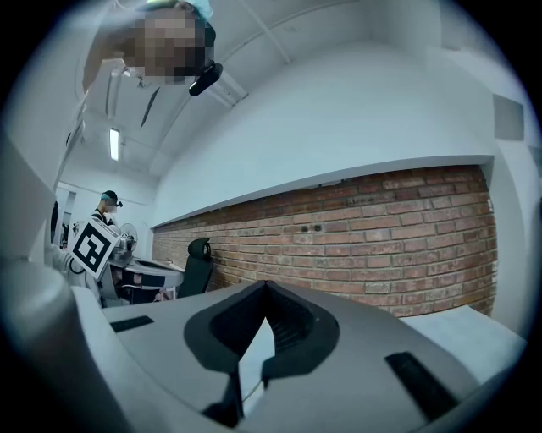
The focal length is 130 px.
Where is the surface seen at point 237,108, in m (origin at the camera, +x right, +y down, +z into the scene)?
(-0.372, -1.265, 1.198)

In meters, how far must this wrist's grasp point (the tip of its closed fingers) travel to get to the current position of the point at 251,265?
0.77

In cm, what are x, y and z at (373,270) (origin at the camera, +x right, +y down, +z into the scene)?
(46.0, 23.4, 44.9)

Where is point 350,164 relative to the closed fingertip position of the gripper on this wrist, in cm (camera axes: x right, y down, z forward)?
(34.9, -27.9, 36.3)

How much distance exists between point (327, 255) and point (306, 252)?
110mm

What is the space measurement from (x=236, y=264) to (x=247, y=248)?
0.16 m

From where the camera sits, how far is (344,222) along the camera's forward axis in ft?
1.86

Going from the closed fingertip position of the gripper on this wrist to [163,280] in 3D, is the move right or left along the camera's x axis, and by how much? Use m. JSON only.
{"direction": "left", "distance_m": 0.168}

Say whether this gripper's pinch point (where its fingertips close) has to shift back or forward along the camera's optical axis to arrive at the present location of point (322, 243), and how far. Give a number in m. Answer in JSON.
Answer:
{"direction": "forward", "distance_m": 0.501}

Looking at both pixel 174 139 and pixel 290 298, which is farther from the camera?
pixel 174 139

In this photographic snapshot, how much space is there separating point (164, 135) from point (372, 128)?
10.798 ft

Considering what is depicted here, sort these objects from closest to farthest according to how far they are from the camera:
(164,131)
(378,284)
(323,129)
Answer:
(378,284) < (323,129) < (164,131)

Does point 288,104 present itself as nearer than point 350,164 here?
No

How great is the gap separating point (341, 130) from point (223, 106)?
194.0cm

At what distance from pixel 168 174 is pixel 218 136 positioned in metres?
2.21

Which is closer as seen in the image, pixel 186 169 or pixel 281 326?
pixel 281 326

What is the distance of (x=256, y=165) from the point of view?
78.4 centimetres

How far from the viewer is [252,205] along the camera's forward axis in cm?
91.8

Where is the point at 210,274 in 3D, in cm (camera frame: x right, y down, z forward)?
(-40.2, 38.8, 78.2)

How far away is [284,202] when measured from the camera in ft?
2.55

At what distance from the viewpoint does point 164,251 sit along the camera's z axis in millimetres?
1983

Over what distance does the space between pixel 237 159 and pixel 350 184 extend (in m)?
0.79

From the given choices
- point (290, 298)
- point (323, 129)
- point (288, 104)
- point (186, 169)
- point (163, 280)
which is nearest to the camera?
point (290, 298)

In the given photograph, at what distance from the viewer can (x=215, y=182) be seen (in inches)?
40.63

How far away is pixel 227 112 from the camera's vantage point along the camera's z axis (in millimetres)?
1318

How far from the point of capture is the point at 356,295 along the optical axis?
46.3 cm

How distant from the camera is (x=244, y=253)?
0.88 metres
